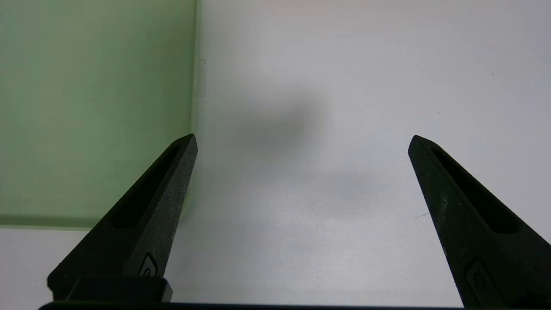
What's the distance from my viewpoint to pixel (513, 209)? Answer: 9.6 inches
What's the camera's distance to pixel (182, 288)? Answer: 9.1 inches
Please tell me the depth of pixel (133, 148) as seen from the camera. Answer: 8.9 inches
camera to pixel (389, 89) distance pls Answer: 9.3 inches
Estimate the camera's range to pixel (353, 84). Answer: 9.3 inches
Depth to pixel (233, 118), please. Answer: 9.1 inches
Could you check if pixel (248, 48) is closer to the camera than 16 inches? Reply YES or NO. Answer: YES
